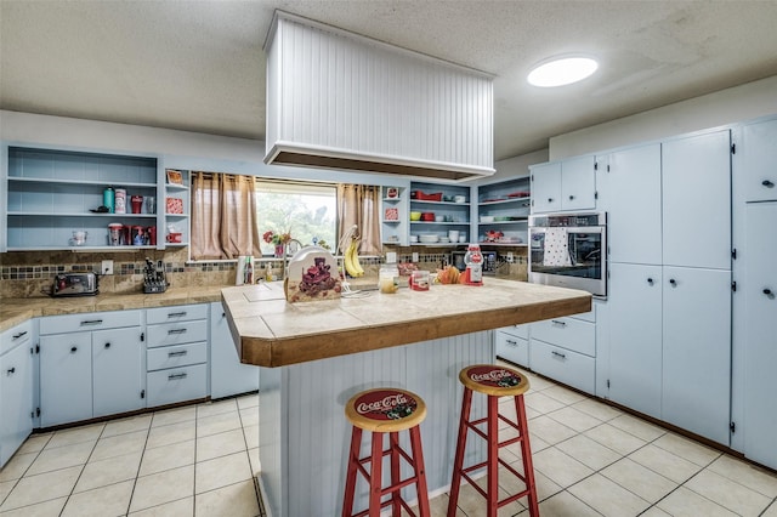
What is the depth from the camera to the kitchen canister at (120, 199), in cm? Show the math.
Edges: (120, 188), (120, 214)
True span across the view ≈ 22.9 cm
Span in the image = 214 − 188 = 26 px
Focal length ≈ 350 px
Distance = focal length × true span ÷ span in the image = 350 × 22.9 ÷ 26 = 308.3 cm
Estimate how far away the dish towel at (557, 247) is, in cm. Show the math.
Edges: (557, 227), (557, 266)
True span across the view ≈ 38.8 cm
Span in the image = 266 − 227 = 39 px
Distance = focal length × true span ÷ span in the image = 350 × 38.8 ÷ 39 = 348.2 cm
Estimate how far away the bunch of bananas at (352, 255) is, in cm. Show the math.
Edges: (349, 239), (355, 278)
True span across the view ≈ 23.6 cm
Span in the image = √((355 − 349)² + (278 − 239)²) = 39 px
Distance = focal length × true span ÷ span in the image = 350 × 23.6 ÷ 39 = 211.8 cm
